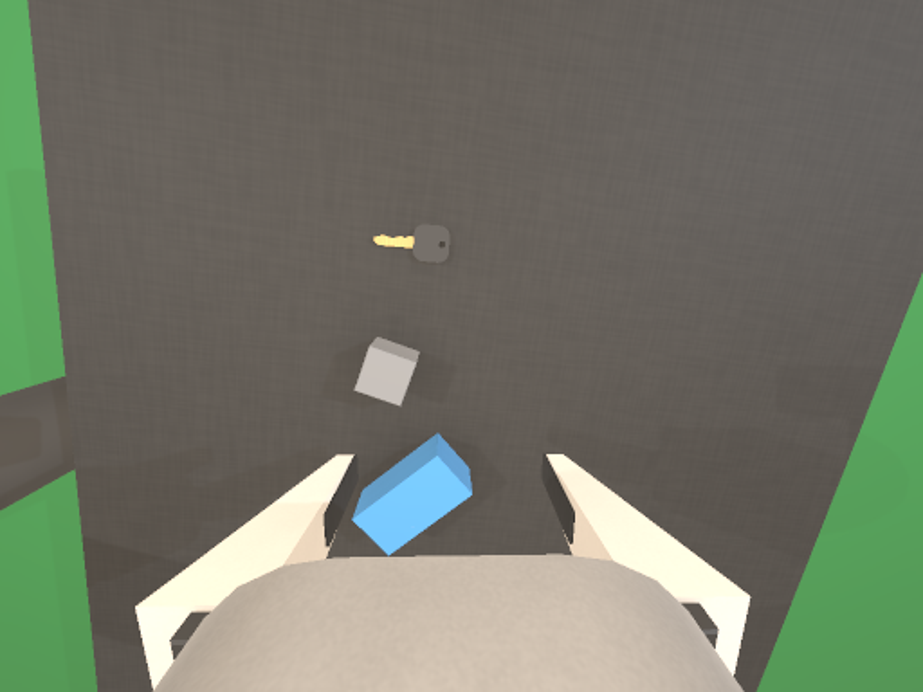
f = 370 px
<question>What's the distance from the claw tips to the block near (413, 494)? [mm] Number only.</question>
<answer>112</answer>
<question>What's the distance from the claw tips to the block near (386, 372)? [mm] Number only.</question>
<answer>95</answer>
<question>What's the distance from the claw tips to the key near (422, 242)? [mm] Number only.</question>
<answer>141</answer>
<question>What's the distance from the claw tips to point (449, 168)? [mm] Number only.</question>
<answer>172</answer>
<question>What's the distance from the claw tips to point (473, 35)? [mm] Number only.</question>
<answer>228</answer>
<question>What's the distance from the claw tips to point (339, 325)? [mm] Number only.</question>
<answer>139</answer>
